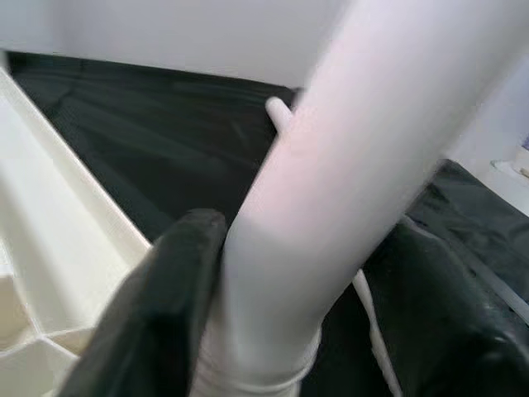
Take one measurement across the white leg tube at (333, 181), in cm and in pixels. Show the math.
True span ≈ 3.1 cm
Endpoints: (276, 144), (395, 221)
Span in pixels = √((395 - 276)² + (221 - 144)²) = 142 px
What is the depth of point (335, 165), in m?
0.064
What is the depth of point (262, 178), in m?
0.076
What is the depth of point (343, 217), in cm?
6.7
